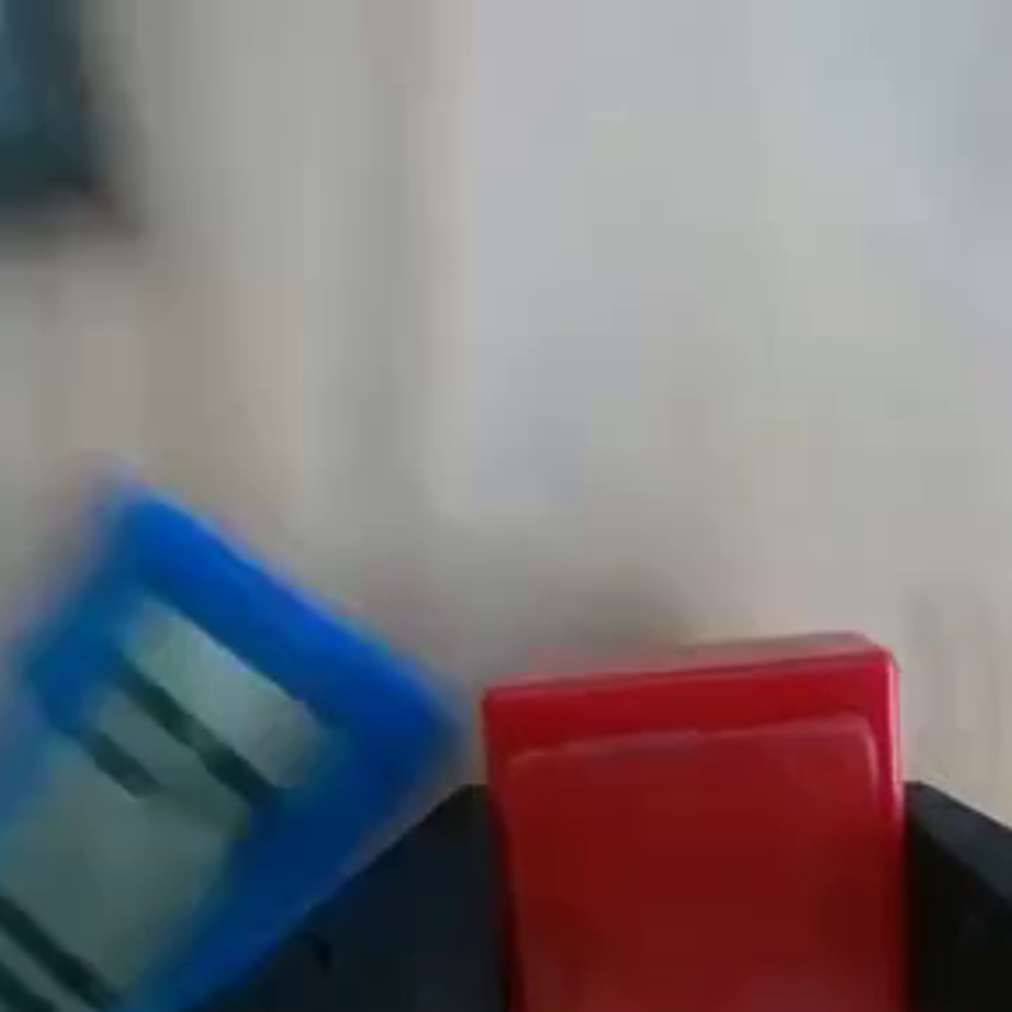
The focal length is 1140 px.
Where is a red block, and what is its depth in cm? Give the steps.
Pixel: (698, 782)
Opposite edges: (517, 964), (901, 947)
Size in pixels = √((901 − 517)² + (964 − 947)²) = 384 px
Actual size ≈ 3.1 cm
Distance = focal length × actual size / size in pixels = 1140 × 3.1 / 384 = 9.2 cm
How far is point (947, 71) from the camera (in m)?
0.121
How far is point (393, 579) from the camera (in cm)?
11.7
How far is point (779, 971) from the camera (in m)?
0.093
